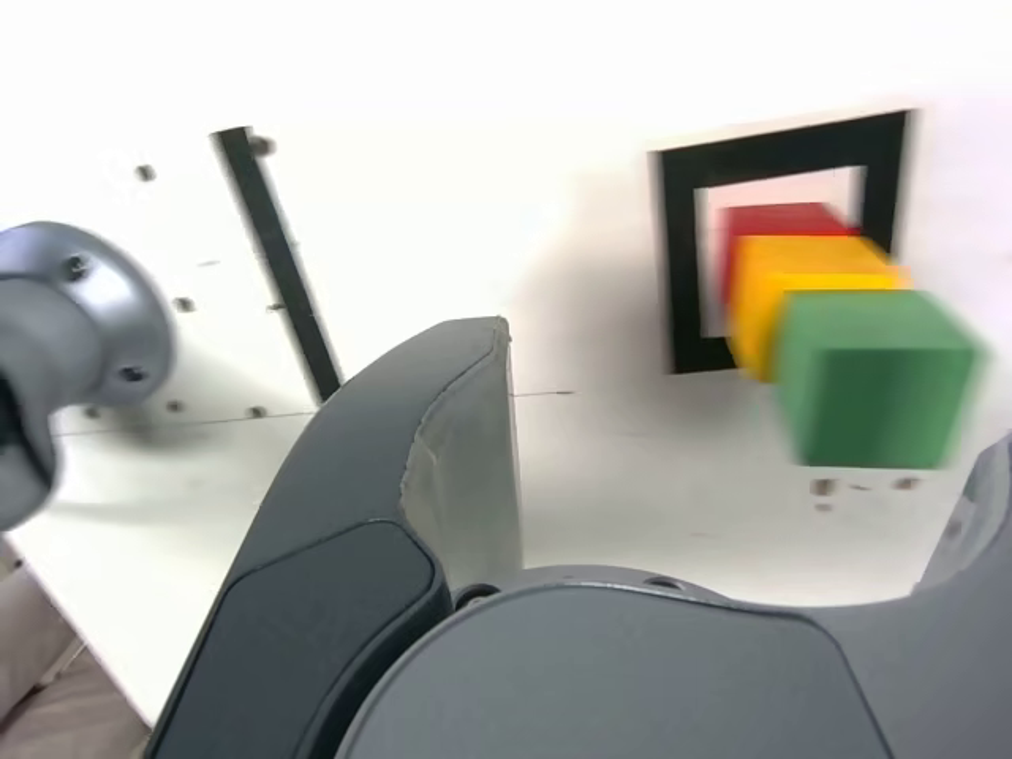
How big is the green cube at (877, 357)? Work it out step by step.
Actual size ≈ 5.2 cm
Endpoints: (877, 291), (877, 467)
Size in the image = 467 − 291 = 176 px
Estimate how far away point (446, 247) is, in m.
0.287
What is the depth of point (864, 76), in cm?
23.1
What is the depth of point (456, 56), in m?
0.247
